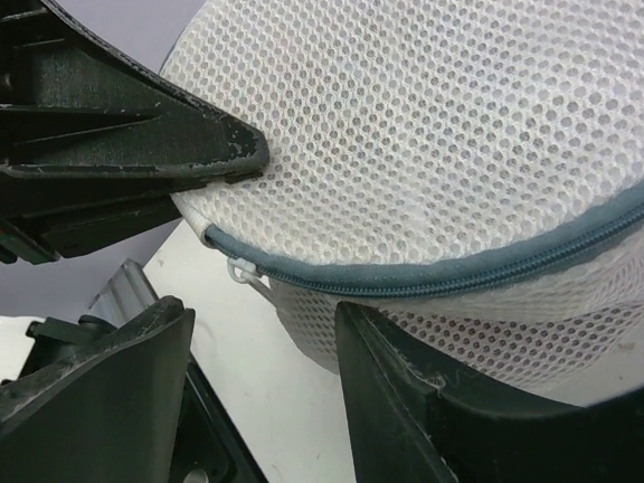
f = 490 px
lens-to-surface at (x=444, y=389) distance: 3.1 inches
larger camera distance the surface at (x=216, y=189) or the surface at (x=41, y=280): the surface at (x=41, y=280)
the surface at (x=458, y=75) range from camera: 5.5 inches
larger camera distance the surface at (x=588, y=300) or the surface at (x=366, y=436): the surface at (x=588, y=300)
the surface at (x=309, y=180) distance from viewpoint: 5.6 inches
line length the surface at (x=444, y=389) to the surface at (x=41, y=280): 26.0 inches
